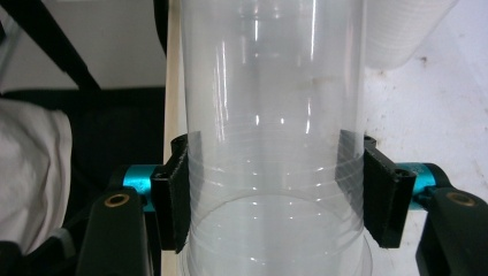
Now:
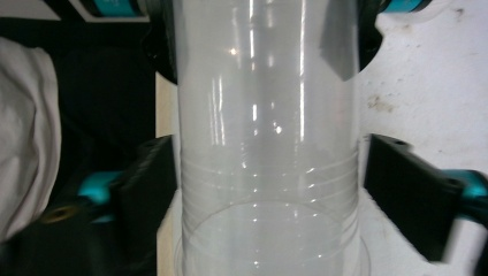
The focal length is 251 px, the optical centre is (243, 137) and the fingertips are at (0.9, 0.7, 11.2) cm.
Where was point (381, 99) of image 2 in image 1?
[369, 133]
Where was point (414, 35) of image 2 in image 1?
[389, 79]
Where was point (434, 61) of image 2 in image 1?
[410, 99]
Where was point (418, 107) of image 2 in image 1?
[403, 139]
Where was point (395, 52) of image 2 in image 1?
[375, 93]
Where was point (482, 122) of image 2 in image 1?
[465, 149]
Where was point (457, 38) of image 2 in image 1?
[426, 80]
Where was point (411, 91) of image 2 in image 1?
[395, 125]
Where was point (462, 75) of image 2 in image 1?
[437, 110]
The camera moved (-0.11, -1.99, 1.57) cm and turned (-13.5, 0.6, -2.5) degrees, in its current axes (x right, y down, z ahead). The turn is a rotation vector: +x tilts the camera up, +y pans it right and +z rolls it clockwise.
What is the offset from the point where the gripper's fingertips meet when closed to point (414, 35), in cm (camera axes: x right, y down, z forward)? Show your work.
Match in image 1: (389, 79)
Lens distortion: small
Without the rotation = (389, 79) rotated by (13.5, -0.6, 2.5) degrees = (402, 20)
Disparity in y = 20 − 35 = -15 px
Pixels from centre = 20 − 137 = -117 px
Depth = (focal length × move down − pixels from centre × move ahead) ÷ disparity = (251 × (-1.99) − (-117) × 1.57) ÷ (-15) = (-499.49 − (-183.69)) ÷ (-15) = -315.8 ÷ (-15) = 21.1 cm
Right of the camera ≈ 14.6 cm
Down from the camera ≈ -8.7 cm
From the fingertips = (right, down, depth) − fingertips = (14.6, -8.7, 21.1) − (0.9, 0.7, 11.2) = (13.7, -9.4, 9.9) cm
If I closed now, would that point be between the fingertips? no
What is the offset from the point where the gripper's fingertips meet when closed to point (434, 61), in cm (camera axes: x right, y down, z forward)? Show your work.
Match in image 1: (410, 99)
Lens distortion: small
Without the rotation = (410, 99) rotated by (13.5, -0.6, 2.5) degrees = (419, 44)
Disparity in y = 44 − 61 = -17 px
Pixels from centre = 44 − 137 = -93 px
Depth = (focal length × move down − pixels from centre × move ahead) ÷ disparity = (251 × (-1.99) − (-93) × 1.57) ÷ (-17) = (-499.49 − (-146.01)) ÷ (-17) = -353.48 ÷ (-17) = 20.8 cm
Right of the camera ≈ 16.0 cm
Down from the camera ≈ -6.4 cm
From the fingertips = (right, down, depth) − fingertips = (16.0, -6.4, 20.8) − (0.9, 0.7, 11.2) = (15.1, -7.1, 9.6) cm
If I closed now, would that point be between the fingertips? no
